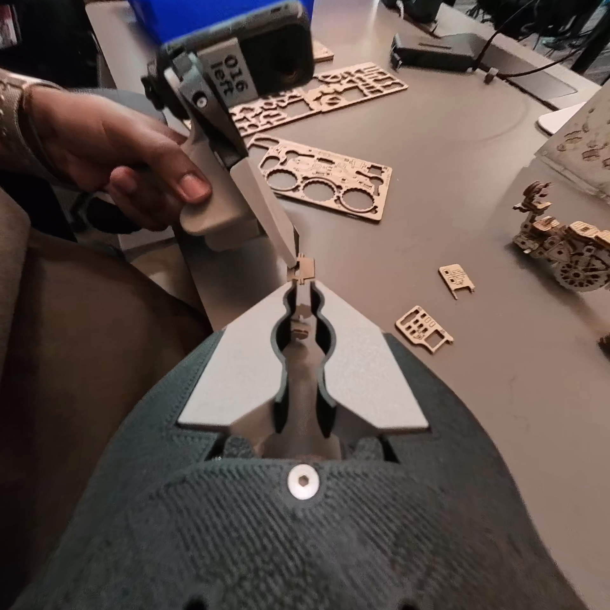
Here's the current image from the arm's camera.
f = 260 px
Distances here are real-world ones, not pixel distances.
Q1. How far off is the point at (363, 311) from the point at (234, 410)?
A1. 15.6 cm.

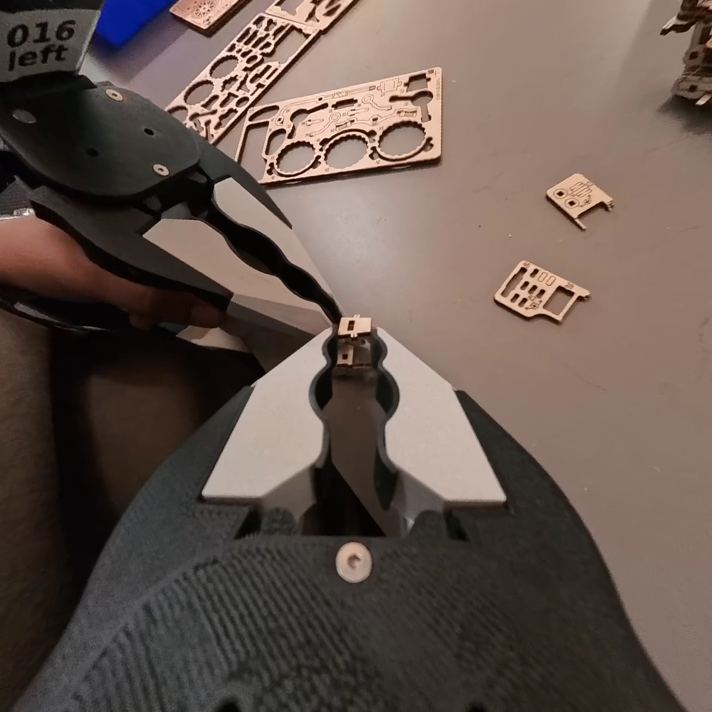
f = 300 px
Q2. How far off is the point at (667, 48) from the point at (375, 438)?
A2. 30.5 cm.

